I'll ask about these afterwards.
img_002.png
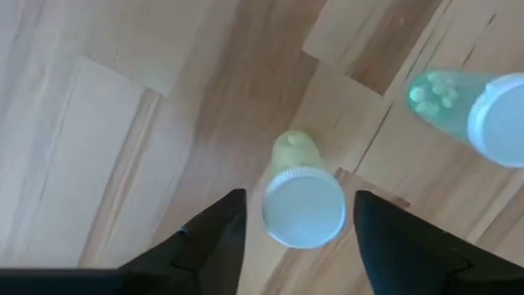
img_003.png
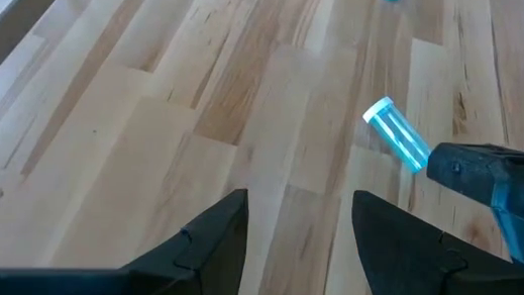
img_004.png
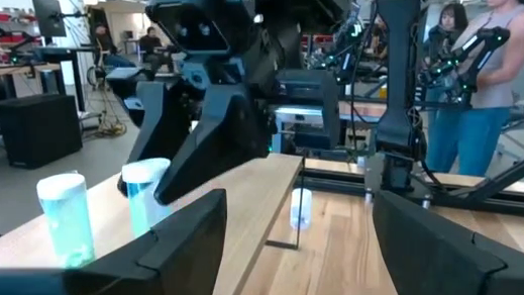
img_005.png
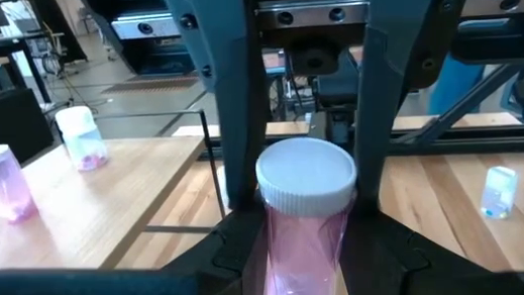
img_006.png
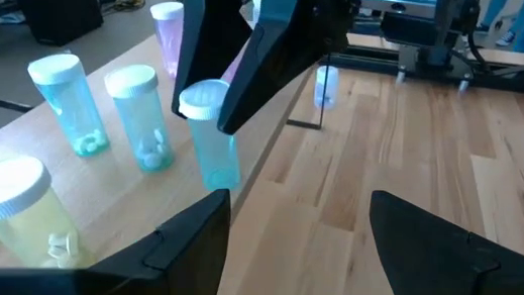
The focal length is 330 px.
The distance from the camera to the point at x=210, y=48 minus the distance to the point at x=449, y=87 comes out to -38.4 cm.
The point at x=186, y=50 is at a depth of 15.9 cm.
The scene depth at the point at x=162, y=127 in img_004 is 23.0 cm.
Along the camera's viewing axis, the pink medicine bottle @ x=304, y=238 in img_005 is 8.7 cm out.
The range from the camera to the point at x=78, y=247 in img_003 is 22.1 cm.
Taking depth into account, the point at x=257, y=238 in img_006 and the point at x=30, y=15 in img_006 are 320.8 cm apart.
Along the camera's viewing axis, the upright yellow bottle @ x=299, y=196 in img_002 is 10.0 cm out.
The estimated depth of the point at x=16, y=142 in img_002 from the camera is 17.3 cm.
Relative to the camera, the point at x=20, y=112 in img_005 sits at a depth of 298.9 cm.
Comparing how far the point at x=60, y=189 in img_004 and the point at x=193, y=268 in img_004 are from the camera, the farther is the point at x=60, y=189 in img_004.
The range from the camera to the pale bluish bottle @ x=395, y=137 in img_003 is 26.1 cm.
